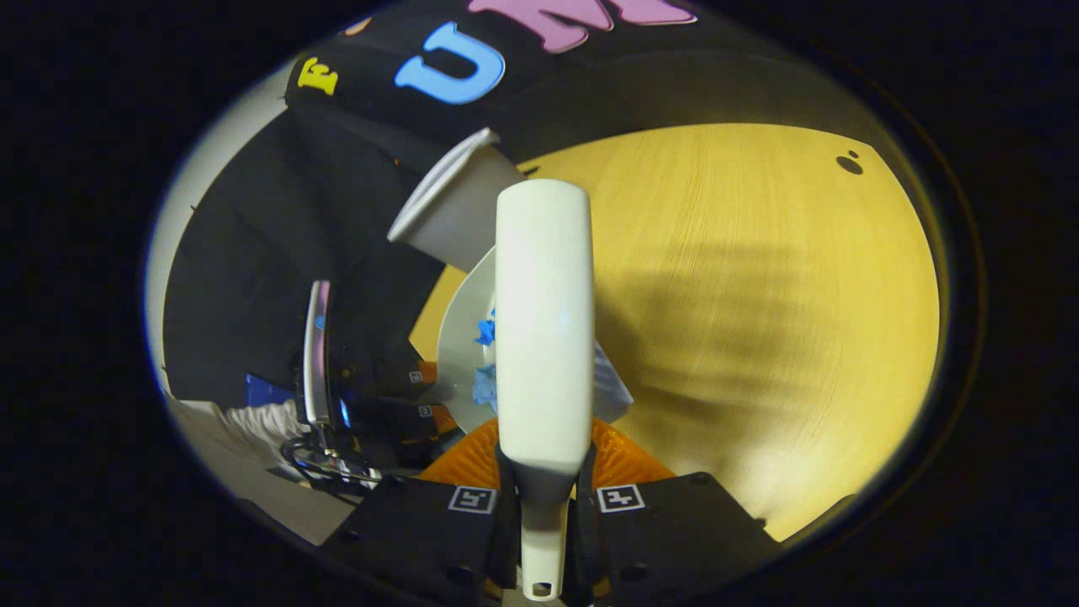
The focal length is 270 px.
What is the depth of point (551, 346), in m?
0.089
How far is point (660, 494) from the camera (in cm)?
5.6
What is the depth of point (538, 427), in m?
0.089
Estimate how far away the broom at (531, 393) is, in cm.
9.6
